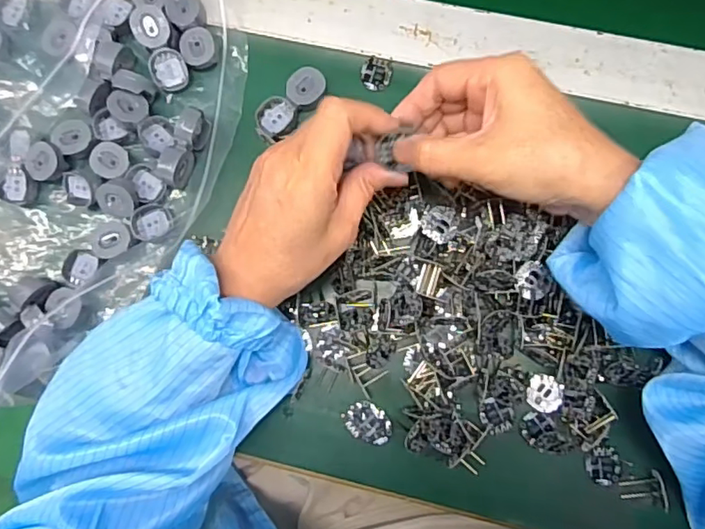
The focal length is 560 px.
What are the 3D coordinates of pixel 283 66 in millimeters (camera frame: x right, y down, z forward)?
(-51, -145, 410)

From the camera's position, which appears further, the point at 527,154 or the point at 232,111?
the point at 232,111

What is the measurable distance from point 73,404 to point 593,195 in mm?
316

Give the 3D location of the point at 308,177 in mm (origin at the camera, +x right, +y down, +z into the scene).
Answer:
(-23, -45, 292)

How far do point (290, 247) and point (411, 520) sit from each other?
263mm

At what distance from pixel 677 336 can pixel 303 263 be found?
0.198 m

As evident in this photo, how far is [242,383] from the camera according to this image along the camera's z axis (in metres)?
0.353

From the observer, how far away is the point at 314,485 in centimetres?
46.3

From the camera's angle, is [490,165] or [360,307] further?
[360,307]

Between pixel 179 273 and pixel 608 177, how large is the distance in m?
0.237

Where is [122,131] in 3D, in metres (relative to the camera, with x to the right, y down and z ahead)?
(-0.167, -0.097, 0.406)

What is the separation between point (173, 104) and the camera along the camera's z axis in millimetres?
413

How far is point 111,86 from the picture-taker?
0.397m

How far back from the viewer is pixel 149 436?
12.45 inches

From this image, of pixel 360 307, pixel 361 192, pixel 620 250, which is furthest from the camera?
pixel 360 307

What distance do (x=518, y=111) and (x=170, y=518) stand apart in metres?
0.312

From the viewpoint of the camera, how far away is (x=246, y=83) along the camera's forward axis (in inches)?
16.19

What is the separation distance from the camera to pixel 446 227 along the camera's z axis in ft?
1.198

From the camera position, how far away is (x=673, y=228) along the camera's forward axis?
26.3 cm

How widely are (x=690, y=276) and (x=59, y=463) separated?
35.0 cm

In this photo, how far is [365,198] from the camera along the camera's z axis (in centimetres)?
33.1

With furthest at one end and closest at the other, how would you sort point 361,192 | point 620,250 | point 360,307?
point 360,307
point 361,192
point 620,250
